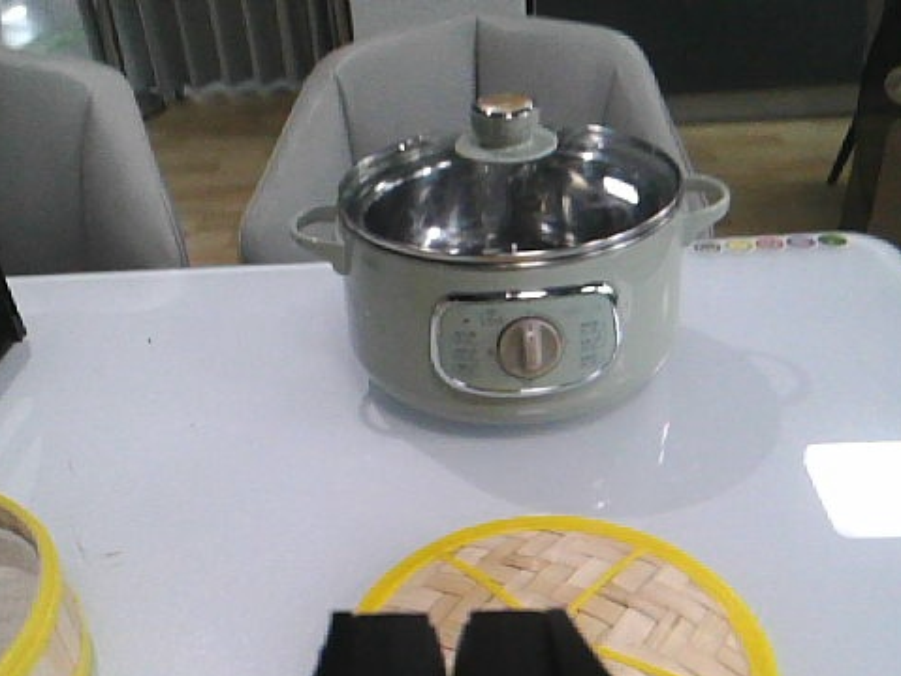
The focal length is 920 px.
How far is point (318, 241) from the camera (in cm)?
63.5
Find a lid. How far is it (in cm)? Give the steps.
Position in the image: (531, 174)
Endpoints: (345, 178), (679, 178)
Size in the image = 679 − 345 = 334 px
True size ≈ 23.6 cm
Distance = focal length × true size / size in the image = 920 × 23.6 / 334 = 65.0 cm
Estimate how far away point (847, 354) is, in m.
0.702
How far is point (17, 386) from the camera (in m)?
0.738
